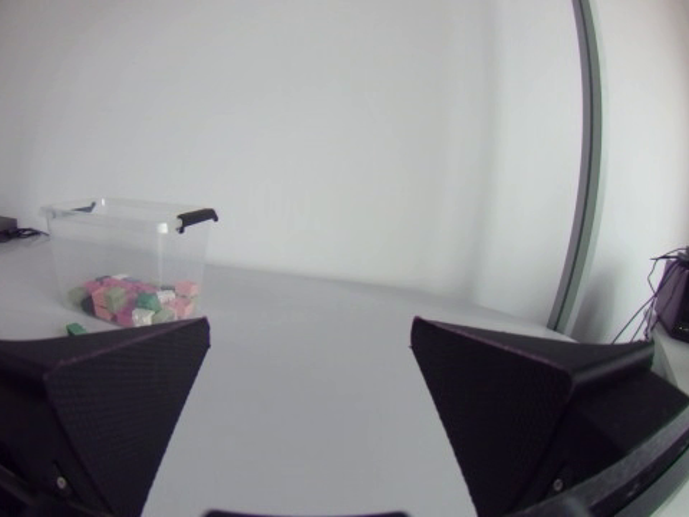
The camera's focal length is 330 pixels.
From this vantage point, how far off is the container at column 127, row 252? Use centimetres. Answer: About 36.6 centimetres.
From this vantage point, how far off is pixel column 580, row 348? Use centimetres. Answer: About 5.8 centimetres.
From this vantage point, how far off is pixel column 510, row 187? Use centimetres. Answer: About 78.8 centimetres.
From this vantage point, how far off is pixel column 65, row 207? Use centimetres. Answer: About 41.2 centimetres.
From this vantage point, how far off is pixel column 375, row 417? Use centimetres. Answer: About 34.1 centimetres.
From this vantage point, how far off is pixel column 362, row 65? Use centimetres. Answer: About 70.0 centimetres.
